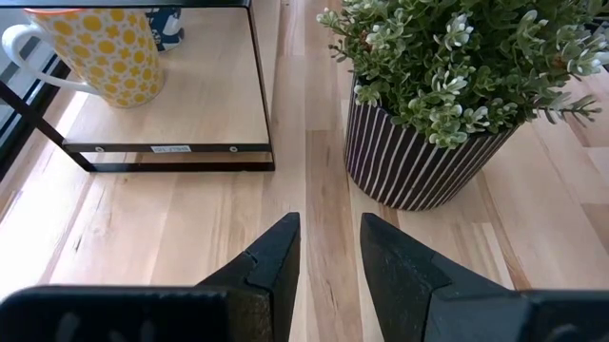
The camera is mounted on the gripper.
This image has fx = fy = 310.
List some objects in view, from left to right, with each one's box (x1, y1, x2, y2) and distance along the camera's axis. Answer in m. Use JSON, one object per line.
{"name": "black metal shelf rack", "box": [0, 0, 275, 172], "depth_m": 0.265}
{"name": "yellow floral mug", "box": [2, 9, 164, 107], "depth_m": 0.271}
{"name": "potted green plant", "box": [317, 0, 609, 210], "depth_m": 0.168}

